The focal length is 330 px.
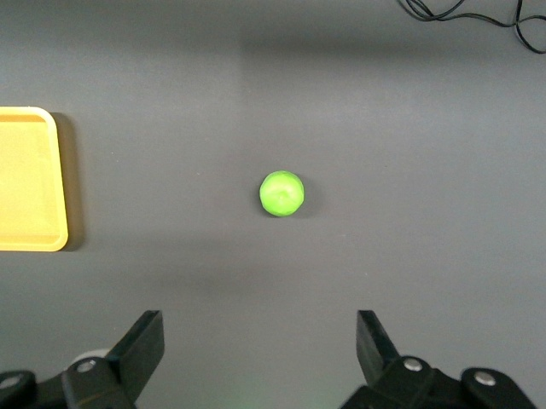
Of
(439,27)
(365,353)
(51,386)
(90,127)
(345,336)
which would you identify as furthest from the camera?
(345,336)

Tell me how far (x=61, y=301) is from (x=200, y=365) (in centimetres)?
31.7

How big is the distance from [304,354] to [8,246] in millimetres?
622

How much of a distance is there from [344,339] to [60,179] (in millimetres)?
621

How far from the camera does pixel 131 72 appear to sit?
0.586 m

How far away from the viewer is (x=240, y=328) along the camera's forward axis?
665 mm

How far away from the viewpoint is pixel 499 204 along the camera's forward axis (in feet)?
1.952

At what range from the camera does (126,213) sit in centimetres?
63.4

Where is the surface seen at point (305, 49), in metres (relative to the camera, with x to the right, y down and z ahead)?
(0.053, -0.269, 0.566)

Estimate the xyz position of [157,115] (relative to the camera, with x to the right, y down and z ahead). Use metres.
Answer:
(-0.214, -0.164, 0.598)

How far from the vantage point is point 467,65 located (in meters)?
0.557

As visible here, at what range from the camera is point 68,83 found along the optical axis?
0.595 metres

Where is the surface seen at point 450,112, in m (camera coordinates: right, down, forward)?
(0.305, -0.162, 0.572)

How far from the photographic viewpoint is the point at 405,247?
61.8cm

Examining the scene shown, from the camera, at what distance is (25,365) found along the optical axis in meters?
0.706

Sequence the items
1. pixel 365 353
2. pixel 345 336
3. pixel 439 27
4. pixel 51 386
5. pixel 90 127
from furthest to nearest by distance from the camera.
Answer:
pixel 345 336 → pixel 90 127 → pixel 439 27 → pixel 365 353 → pixel 51 386

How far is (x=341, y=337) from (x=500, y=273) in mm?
325

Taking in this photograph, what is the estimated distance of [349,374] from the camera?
0.671 meters

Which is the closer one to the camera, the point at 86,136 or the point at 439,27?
the point at 439,27

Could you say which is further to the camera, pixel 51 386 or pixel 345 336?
pixel 345 336

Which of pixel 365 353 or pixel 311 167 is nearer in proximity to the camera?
pixel 365 353

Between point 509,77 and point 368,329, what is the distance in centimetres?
62.1

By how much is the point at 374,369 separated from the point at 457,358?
672 millimetres
